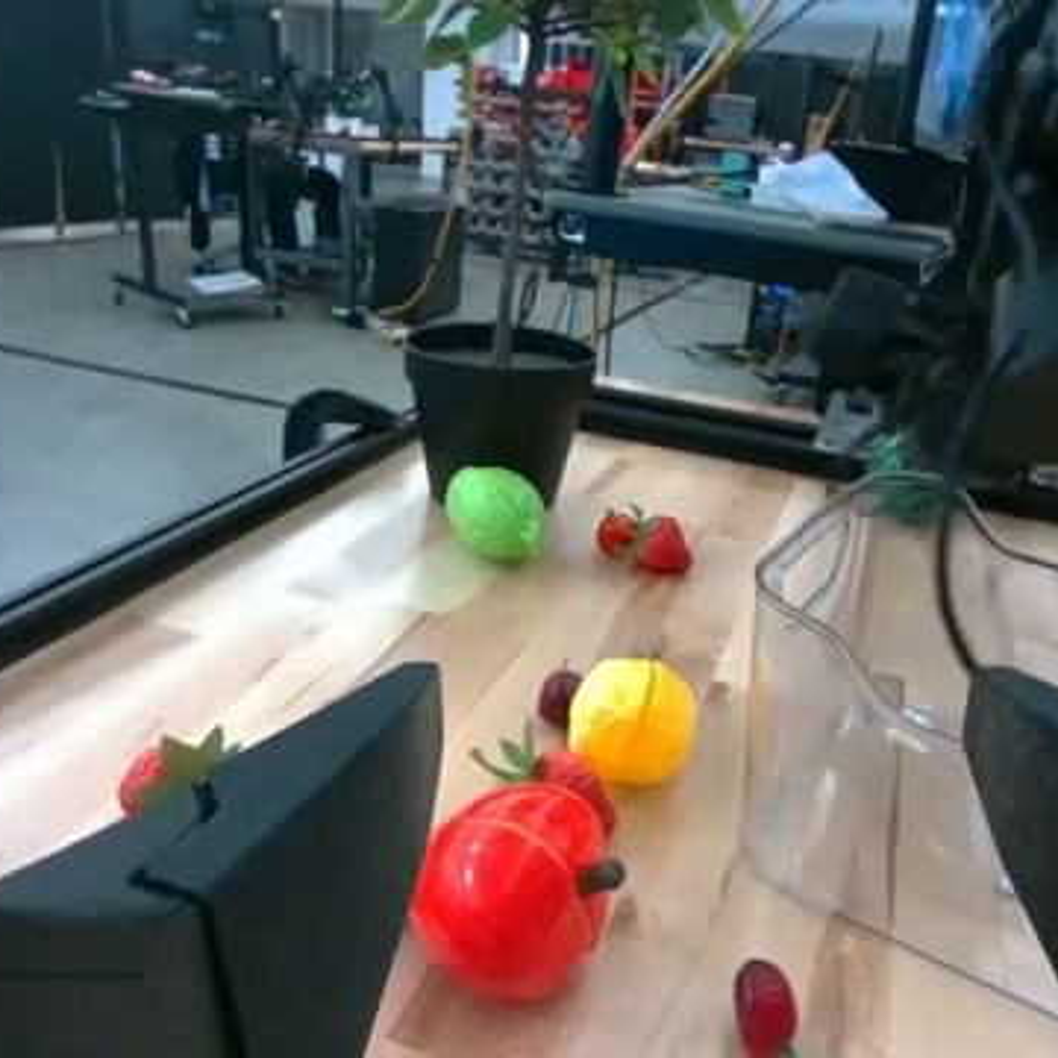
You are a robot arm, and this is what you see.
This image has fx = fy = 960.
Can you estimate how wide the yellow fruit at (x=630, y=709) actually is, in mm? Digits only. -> 47
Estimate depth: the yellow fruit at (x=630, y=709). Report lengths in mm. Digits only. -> 360
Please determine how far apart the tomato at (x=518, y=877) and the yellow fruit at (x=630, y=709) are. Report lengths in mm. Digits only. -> 110
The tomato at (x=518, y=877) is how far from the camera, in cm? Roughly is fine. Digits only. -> 26
